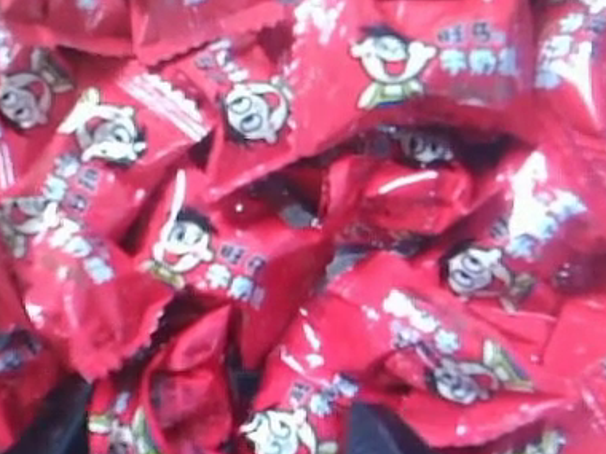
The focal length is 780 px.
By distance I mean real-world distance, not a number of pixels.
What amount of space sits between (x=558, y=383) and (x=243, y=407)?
0.167 feet

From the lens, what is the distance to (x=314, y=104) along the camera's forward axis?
13.0cm

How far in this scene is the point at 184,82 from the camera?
0.456 ft

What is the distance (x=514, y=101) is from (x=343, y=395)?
0.057m

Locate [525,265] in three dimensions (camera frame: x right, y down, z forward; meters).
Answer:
(0.037, 0.006, 0.135)

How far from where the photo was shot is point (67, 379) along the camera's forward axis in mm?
134

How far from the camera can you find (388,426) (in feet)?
0.351

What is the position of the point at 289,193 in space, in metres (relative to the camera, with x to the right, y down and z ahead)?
(-0.002, -0.006, 0.141)

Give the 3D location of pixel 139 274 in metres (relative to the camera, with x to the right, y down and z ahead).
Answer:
(-0.027, 0.008, 0.130)

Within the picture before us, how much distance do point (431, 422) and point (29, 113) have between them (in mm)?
90

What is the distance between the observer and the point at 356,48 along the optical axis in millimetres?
128

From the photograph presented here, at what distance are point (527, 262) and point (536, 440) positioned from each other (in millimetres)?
29

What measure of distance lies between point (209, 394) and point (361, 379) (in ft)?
0.088

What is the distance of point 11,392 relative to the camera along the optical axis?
0.129 m

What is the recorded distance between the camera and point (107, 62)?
14.2 cm

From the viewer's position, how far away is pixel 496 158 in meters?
0.140

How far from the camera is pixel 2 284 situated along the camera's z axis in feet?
0.404

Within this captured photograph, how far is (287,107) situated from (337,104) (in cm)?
1.0
